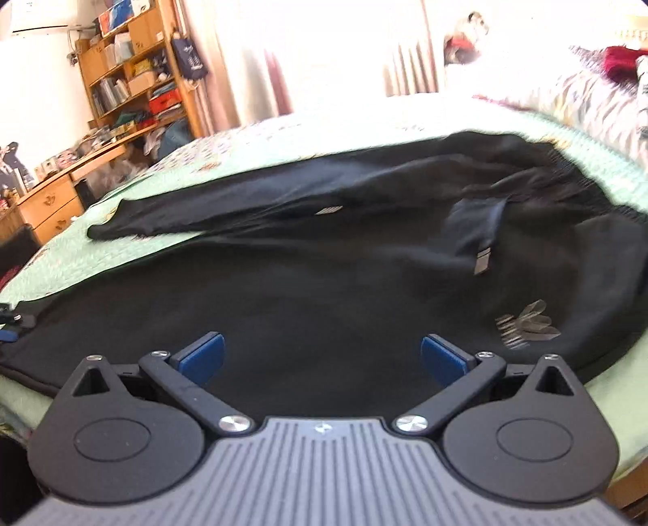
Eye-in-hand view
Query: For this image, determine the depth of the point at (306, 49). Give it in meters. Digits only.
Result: 1.996
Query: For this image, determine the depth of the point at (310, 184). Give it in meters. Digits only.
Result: 0.427
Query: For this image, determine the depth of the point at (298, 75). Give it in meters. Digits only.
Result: 2.122
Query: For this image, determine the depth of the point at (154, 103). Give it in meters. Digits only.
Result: 1.824
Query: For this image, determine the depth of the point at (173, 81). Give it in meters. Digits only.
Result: 1.776
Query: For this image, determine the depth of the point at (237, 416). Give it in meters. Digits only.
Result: 0.059
